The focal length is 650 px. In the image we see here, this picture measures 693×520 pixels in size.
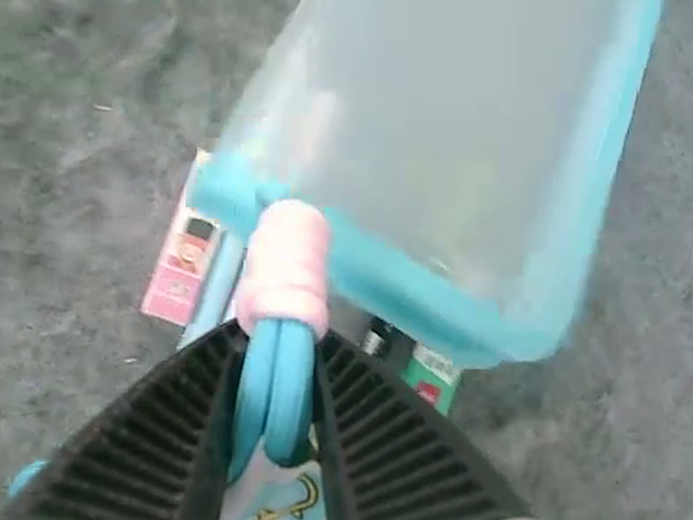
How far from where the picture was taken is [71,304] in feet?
0.75

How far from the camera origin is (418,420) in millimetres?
102

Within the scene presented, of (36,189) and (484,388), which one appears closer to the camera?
(36,189)

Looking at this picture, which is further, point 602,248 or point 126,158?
point 602,248

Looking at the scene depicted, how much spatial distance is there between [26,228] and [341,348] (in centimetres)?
15.5

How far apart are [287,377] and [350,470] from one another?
25 mm

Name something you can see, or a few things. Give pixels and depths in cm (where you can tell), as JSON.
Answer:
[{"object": "pink card", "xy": [180, 265], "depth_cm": 22.8}, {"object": "pouch", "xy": [473, 116]}]

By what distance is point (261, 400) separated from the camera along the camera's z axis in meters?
0.11

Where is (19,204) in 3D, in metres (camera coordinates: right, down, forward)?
(-0.114, -0.019, 0.226)

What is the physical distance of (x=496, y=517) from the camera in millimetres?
84

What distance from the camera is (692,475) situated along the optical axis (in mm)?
287

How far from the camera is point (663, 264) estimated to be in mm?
286

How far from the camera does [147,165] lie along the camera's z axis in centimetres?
23.5

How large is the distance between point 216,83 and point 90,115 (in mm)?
47

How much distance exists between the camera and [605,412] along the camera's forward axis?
10.95 inches

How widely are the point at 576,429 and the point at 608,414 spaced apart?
1.6 centimetres

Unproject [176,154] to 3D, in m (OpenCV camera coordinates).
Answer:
(-0.063, -0.039, 0.238)

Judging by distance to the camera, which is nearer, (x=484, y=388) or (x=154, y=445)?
(x=154, y=445)
